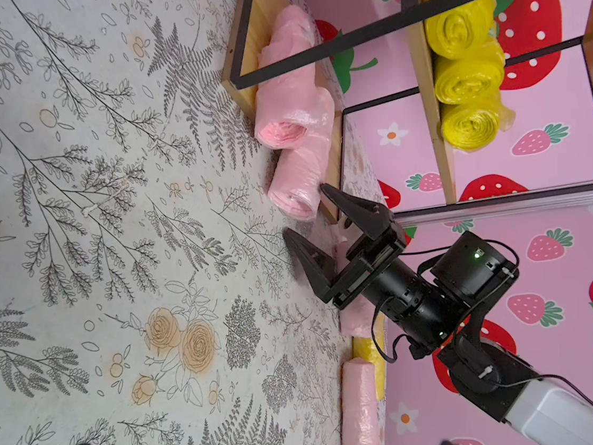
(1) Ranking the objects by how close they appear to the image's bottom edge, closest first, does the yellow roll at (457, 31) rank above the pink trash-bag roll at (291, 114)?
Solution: No.
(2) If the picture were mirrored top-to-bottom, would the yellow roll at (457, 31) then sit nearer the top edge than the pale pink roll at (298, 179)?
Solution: No.
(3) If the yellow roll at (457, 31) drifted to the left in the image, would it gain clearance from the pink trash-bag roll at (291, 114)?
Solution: No.
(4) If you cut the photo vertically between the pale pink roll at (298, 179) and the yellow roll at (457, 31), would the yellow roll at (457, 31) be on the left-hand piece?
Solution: No.
